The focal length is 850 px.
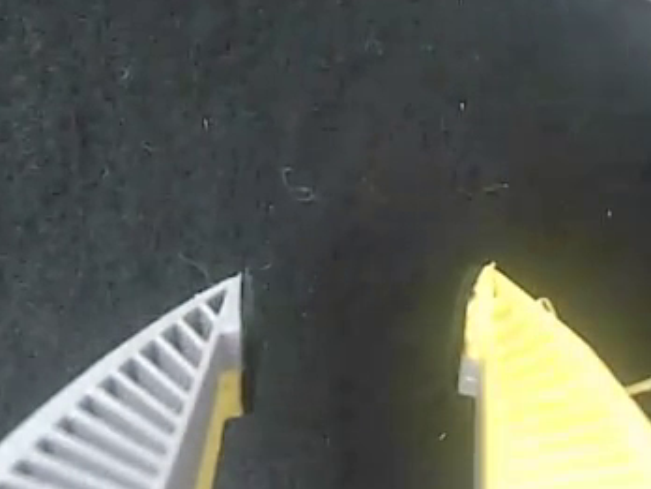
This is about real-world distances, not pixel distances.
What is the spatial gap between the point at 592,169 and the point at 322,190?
5.4 centimetres

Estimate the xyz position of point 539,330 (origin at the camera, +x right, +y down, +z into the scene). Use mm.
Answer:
(26, 10, 104)

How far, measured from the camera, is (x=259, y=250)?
0.16 m

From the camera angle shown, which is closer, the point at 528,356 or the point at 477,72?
the point at 528,356

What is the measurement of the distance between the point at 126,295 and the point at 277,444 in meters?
0.04

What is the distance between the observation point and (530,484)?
82 mm

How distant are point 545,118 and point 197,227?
0.07 m

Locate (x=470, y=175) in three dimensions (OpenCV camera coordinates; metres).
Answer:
(0.029, -0.014, 0.167)

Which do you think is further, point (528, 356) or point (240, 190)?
point (240, 190)

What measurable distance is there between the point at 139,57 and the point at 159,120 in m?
0.01

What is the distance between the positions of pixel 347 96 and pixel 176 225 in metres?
0.04

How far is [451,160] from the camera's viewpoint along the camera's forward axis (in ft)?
0.55

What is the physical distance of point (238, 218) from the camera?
16.2cm

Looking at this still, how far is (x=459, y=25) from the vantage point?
0.17m

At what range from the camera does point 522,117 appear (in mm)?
170

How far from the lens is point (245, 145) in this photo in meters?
0.16

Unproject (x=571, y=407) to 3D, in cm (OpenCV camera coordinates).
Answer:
(2.6, 1.7, 9.1)

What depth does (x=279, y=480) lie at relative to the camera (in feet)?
0.51

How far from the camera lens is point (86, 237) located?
0.16 meters

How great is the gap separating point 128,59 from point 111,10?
0.035 ft

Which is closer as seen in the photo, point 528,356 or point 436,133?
point 528,356
